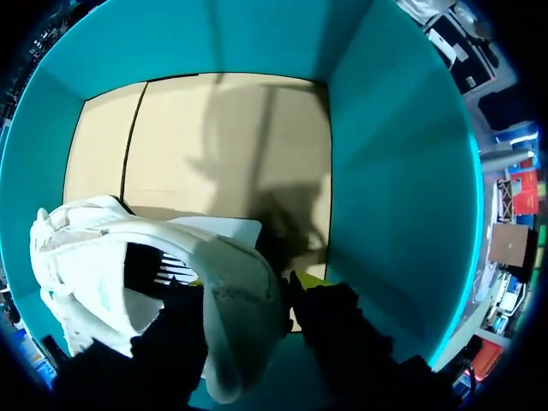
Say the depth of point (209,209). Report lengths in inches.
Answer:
roughly 6.1 in
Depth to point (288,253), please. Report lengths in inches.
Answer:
roughly 6.3 in
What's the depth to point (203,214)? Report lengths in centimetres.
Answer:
roughly 15.3 cm
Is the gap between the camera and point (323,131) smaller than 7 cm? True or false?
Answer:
false
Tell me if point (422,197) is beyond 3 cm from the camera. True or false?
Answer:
true
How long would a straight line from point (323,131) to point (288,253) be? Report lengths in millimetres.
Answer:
roughly 124 mm
